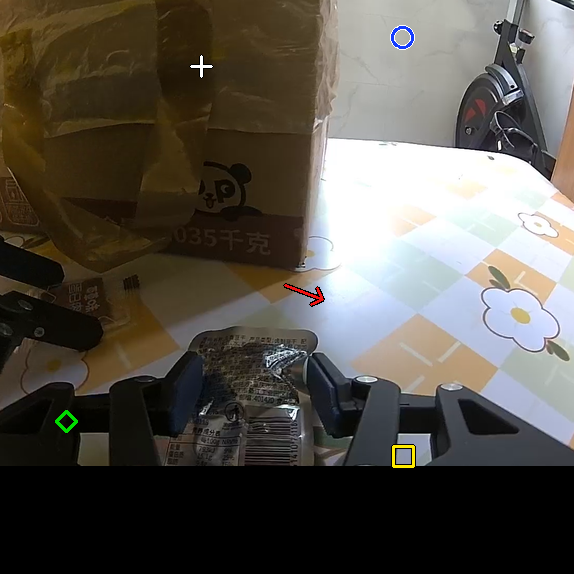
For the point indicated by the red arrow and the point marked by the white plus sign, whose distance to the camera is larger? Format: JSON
{"result": "point indicated by the red arrow"}
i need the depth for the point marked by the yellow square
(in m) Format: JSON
{"result_m": 0.131}
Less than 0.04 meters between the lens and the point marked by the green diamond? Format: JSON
{"result": false}
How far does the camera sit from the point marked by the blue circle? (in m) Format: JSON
{"result_m": 1.437}
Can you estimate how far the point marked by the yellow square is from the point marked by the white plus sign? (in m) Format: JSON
{"result_m": 0.195}
